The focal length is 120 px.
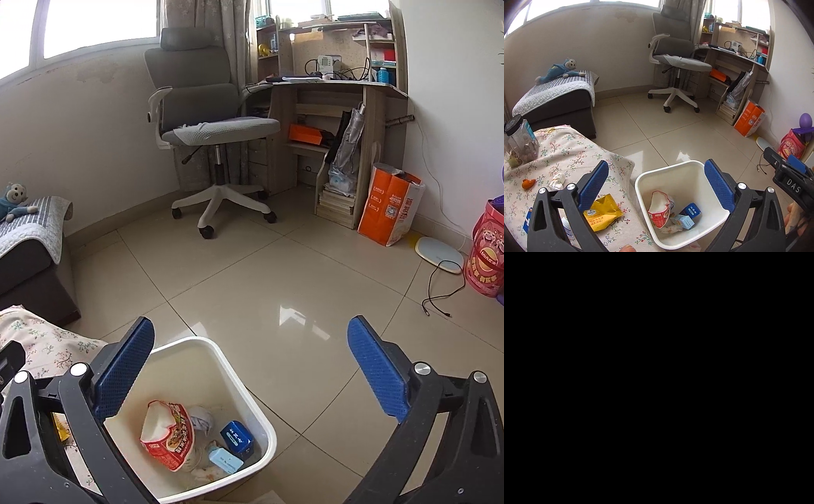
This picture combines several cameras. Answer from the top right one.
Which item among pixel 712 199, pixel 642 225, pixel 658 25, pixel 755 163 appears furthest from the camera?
pixel 658 25

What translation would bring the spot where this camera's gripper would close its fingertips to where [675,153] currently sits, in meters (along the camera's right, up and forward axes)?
(0.117, -0.118, 0.585)

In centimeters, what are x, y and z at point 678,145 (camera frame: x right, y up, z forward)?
(14.0, -11.3, 77.0)

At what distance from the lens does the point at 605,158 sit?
32.8 centimetres

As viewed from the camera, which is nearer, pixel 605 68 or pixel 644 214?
pixel 644 214

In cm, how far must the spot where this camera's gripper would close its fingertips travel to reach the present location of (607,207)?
18.7

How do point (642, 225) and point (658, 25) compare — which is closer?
point (642, 225)

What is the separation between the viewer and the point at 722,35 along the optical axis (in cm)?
106.0

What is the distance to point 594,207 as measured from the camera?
193 mm

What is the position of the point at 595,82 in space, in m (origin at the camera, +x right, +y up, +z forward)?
(-0.530, 0.397, 0.875)

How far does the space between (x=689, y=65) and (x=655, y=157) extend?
70.0cm

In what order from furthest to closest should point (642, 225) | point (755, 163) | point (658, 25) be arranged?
point (658, 25), point (755, 163), point (642, 225)

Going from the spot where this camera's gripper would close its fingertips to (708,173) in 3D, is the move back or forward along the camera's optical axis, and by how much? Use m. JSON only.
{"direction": "back", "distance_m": 0.032}

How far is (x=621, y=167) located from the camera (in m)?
0.406

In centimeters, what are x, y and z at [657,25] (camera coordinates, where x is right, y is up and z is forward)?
(1.0, 100.2, 84.7)

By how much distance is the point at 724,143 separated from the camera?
0.828m

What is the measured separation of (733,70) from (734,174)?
3.783 ft

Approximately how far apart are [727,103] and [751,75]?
0.419m

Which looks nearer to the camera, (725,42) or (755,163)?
(755,163)

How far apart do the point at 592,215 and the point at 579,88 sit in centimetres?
53.7

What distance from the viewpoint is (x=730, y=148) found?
795 millimetres

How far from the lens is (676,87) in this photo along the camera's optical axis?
3.915ft

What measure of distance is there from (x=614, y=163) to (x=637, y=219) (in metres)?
0.196

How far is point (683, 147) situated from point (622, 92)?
36.15 inches

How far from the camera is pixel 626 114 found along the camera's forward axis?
3.229ft

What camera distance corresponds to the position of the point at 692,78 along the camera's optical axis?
1.332 meters

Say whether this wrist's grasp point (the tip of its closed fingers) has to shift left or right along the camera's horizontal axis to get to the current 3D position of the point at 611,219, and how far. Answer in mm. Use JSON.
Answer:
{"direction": "left", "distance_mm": 94}
